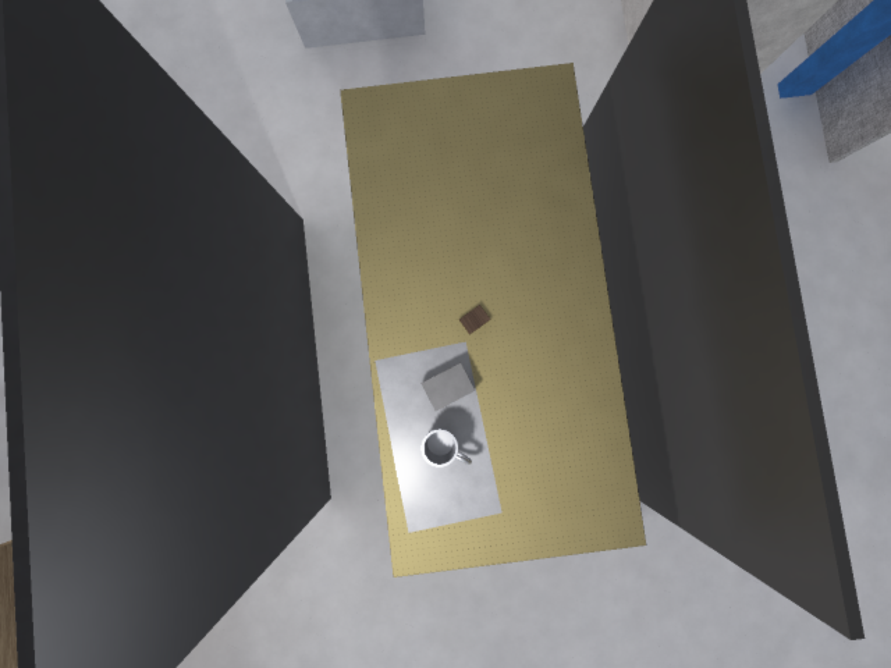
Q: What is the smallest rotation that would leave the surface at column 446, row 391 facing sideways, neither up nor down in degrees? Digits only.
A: 90
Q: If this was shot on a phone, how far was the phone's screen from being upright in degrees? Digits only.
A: 85
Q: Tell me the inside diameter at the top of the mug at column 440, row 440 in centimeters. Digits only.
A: 6.5
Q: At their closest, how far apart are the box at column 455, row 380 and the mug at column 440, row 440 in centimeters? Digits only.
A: 3.6
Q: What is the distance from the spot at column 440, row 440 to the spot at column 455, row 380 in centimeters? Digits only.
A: 13.9
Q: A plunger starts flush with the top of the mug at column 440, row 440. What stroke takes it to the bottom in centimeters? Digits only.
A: 7.9
